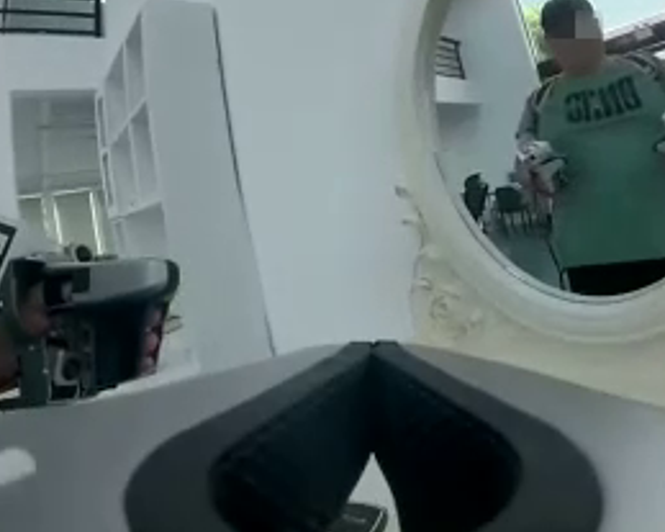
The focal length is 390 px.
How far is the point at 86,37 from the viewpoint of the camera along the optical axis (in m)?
2.598

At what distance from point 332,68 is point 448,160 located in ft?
1.103

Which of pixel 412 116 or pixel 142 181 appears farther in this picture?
pixel 142 181

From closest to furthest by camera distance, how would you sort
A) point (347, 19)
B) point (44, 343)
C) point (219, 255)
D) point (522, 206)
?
1. point (44, 343)
2. point (522, 206)
3. point (347, 19)
4. point (219, 255)

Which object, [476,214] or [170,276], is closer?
[170,276]

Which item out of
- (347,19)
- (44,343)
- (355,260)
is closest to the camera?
(44,343)

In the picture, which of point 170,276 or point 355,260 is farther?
point 355,260

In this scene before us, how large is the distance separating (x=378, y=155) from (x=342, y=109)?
0.139 m

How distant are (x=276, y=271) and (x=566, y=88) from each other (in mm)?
908

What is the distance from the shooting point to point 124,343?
320mm

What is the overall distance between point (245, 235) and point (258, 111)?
1.320 feet

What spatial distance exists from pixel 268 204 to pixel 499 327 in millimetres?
722

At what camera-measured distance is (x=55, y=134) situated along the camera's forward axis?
3.425 m

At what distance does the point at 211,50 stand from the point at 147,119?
0.314 metres

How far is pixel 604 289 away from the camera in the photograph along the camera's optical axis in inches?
19.40

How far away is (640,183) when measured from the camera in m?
0.413

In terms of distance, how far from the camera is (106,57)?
265.7 cm

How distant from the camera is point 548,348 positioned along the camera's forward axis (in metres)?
0.553

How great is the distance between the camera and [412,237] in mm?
709

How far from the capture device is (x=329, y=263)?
3.059 ft

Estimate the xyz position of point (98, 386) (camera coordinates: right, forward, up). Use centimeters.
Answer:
(-19.7, 32.0, -11.1)

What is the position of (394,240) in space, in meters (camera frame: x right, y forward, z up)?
(0.118, 0.747, 0.047)

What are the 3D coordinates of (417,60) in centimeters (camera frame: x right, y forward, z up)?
(13.9, 56.8, 33.6)
